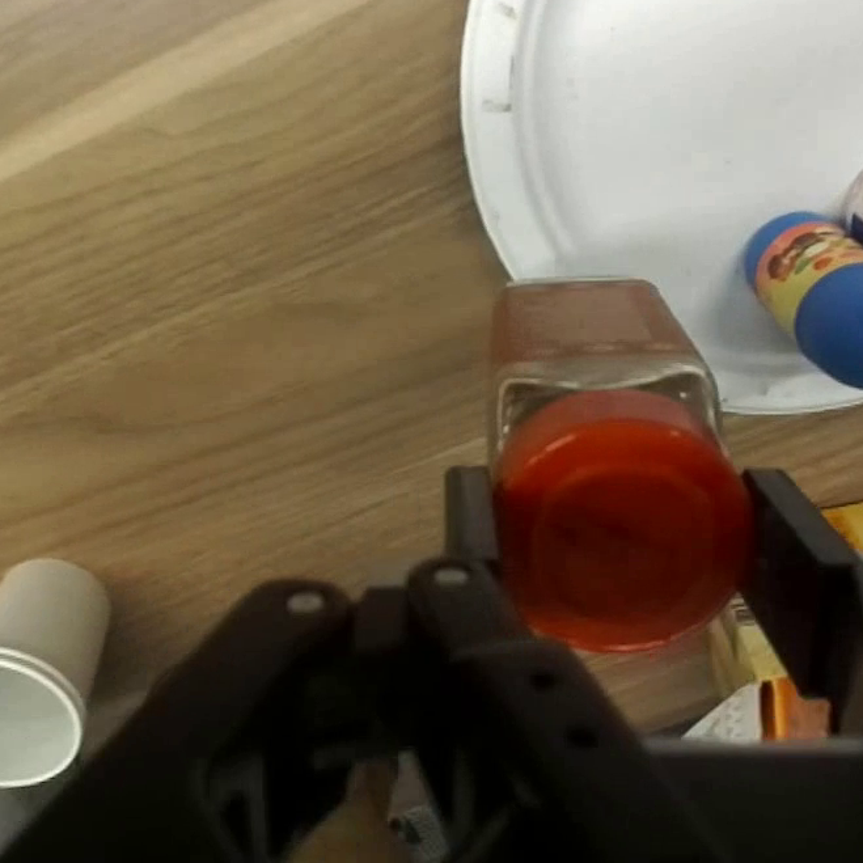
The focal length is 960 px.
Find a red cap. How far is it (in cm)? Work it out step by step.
Location: (624, 507)
Opposite edges: (613, 390), (635, 649)
Size in the image = sqrt((635 - 613)^2 + (649 - 390)^2) = 260 px
Physical size ≈ 4.4 cm
Depth = focal length * physical size / size in the image = 960 * 4.4 / 260 = 16.2 cm
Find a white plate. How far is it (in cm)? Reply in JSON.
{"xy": [705, 55], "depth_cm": 29.4}
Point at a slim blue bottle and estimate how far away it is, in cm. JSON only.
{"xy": [844, 304], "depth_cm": 26.2}
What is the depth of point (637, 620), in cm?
16.1
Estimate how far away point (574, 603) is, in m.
0.161
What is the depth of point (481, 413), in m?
0.353
